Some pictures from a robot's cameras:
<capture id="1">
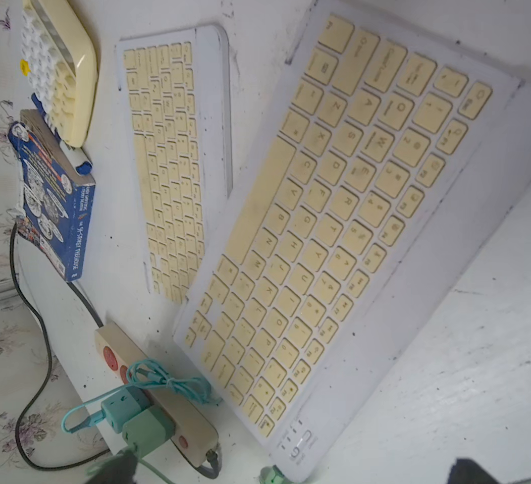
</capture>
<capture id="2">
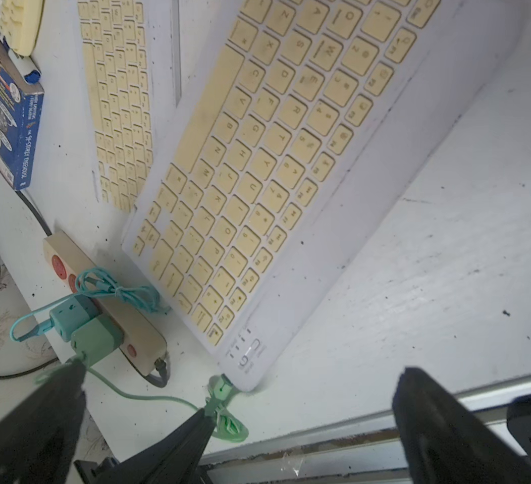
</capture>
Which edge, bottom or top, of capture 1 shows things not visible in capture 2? Top
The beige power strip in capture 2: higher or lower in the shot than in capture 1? Higher
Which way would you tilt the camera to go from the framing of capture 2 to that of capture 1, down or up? Up
